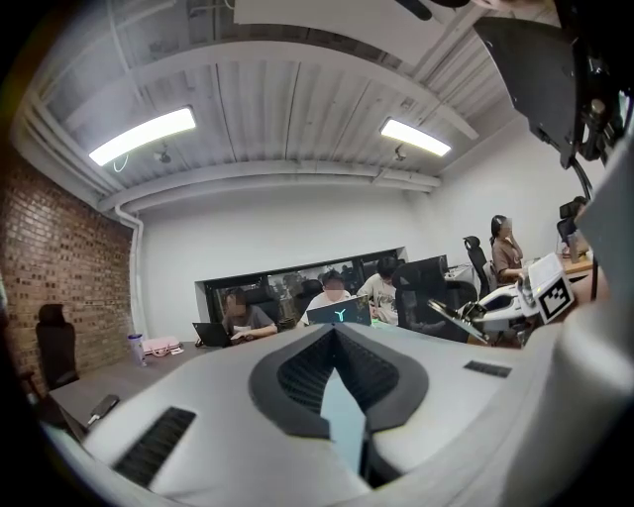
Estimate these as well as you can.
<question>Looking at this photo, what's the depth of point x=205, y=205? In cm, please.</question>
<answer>Point x=205, y=205 lies at roughly 173 cm from the camera.</answer>
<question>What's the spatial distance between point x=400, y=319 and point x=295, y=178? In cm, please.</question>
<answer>Point x=400, y=319 and point x=295, y=178 sit about 168 cm from each other.</answer>
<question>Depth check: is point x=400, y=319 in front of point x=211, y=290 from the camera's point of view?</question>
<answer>yes</answer>
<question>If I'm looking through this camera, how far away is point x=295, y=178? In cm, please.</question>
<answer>The distance between the lens and point x=295, y=178 is 161 cm.</answer>
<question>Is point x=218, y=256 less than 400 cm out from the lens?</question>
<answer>yes</answer>
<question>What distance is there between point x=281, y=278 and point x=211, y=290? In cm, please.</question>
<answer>The distance separating point x=281, y=278 and point x=211, y=290 is roughly 102 cm.</answer>
